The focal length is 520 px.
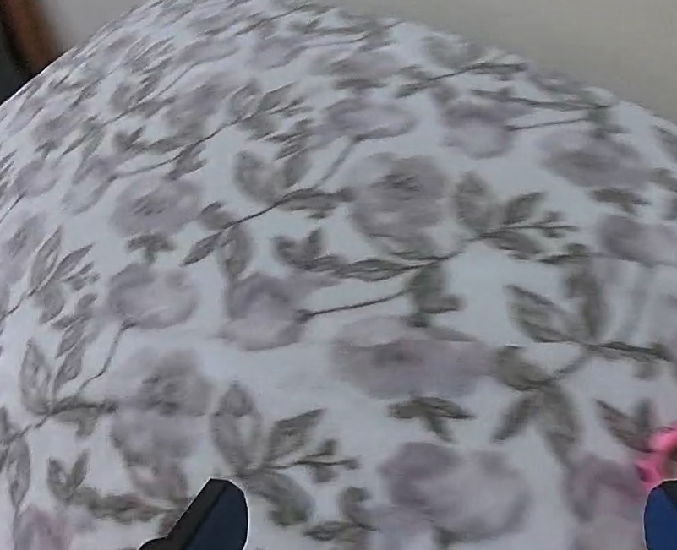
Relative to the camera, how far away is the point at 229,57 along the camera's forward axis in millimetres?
457

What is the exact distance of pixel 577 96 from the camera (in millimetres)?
361

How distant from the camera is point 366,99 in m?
0.385

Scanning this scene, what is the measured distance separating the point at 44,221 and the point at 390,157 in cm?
27.2

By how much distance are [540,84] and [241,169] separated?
0.784 ft

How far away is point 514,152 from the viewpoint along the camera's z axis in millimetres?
332

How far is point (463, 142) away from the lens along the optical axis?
0.343m

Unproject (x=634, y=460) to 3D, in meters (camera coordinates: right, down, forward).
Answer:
(0.139, 0.087, 0.206)

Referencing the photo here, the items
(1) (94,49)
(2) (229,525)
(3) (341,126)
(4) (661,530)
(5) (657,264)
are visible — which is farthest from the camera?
(1) (94,49)

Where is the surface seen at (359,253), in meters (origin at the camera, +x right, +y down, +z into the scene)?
(0.012, -0.013, 0.299)

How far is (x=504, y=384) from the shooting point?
0.240 meters

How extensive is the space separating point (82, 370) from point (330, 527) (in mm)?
175

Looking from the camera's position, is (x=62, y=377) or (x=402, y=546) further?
(x=62, y=377)

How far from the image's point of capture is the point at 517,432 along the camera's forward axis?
0.225 meters

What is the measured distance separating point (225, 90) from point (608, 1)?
0.320 meters

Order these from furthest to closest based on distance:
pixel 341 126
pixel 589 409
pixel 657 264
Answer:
pixel 341 126
pixel 657 264
pixel 589 409

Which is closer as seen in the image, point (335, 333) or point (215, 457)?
point (215, 457)

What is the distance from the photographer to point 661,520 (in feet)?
0.277

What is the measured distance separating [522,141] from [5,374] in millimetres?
383

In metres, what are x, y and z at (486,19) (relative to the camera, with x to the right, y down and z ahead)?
(0.122, -0.237, 0.420)

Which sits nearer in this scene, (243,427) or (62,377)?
(243,427)

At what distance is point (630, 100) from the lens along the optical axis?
37.1cm
